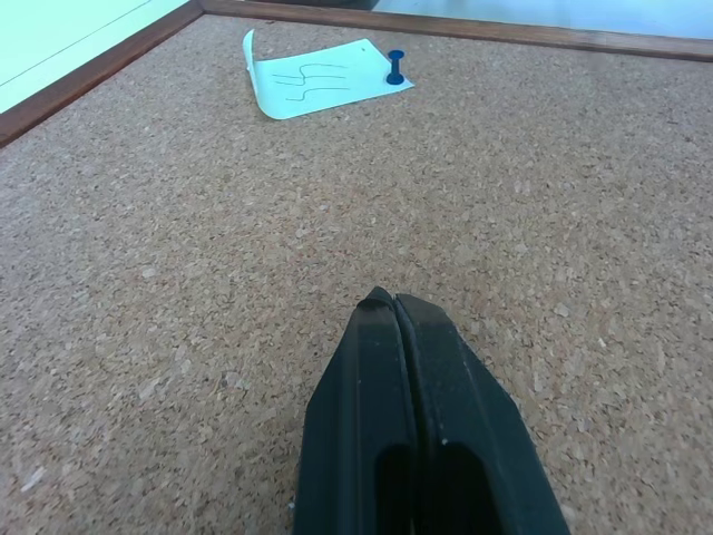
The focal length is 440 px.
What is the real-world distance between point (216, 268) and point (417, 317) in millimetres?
62

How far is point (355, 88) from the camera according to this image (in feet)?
0.604

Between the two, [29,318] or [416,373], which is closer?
[416,373]

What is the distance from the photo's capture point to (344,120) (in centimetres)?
16.8

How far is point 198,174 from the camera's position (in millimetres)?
150

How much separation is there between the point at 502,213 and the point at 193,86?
146 mm

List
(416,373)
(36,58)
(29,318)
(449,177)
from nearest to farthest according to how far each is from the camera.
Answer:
(416,373) → (29,318) → (449,177) → (36,58)

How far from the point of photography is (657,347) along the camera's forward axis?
100 mm

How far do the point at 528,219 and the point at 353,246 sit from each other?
2.05 inches

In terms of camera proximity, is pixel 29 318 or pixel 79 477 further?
pixel 29 318

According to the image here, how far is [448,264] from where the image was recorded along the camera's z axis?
11.9 cm

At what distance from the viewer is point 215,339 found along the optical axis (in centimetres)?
10.6

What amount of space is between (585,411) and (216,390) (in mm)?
79

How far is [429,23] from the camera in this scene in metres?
0.222

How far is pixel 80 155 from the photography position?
16.1 cm

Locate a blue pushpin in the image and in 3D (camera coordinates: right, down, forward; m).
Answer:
(394, 68), at (0.016, -0.086, 0.184)

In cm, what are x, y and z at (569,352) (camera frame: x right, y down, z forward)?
(4.9, 1.9, 10.0)

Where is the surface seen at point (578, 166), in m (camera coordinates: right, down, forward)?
(0.073, -0.035, 0.143)
